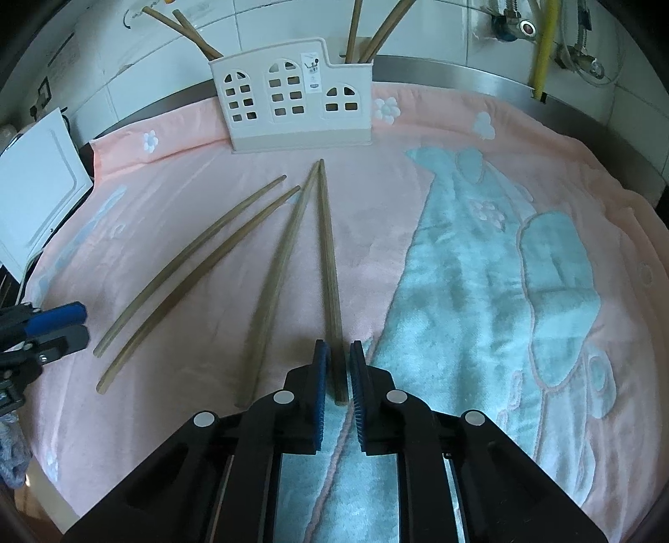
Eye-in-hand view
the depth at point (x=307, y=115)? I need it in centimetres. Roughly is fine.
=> 26 cm
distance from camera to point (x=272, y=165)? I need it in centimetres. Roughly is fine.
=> 27 cm
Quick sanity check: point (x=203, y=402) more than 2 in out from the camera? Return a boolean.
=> true
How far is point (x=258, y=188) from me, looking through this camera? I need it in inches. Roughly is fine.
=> 9 in
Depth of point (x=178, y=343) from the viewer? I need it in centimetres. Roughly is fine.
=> 14 cm
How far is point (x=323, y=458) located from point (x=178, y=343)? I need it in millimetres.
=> 109 mm
